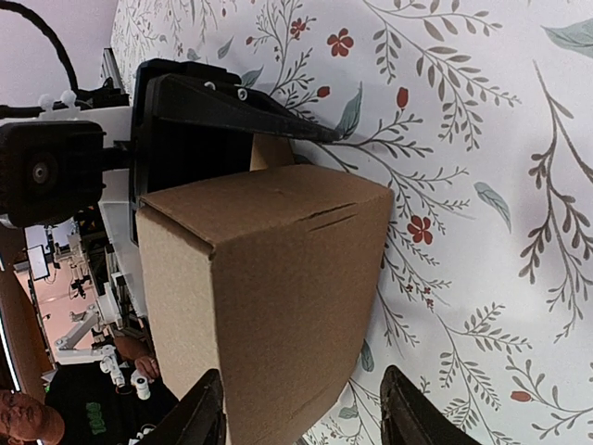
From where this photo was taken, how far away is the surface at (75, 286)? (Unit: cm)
293.8

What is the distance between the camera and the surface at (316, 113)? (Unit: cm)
17.3

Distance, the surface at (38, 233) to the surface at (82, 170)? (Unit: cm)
391.2

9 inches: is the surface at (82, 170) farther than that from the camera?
No

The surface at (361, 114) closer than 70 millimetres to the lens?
No

